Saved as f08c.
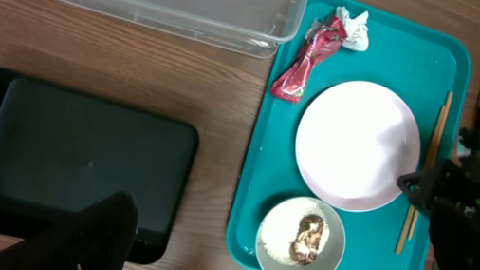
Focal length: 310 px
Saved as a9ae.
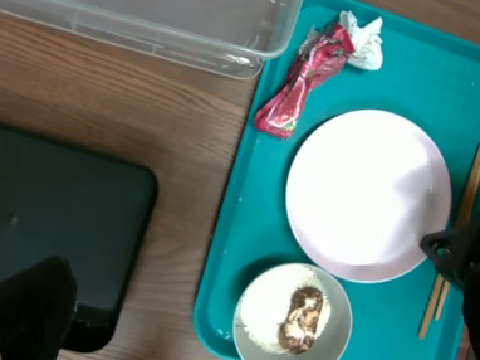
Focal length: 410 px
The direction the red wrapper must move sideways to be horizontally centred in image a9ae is left.
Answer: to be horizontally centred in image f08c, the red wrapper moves left.
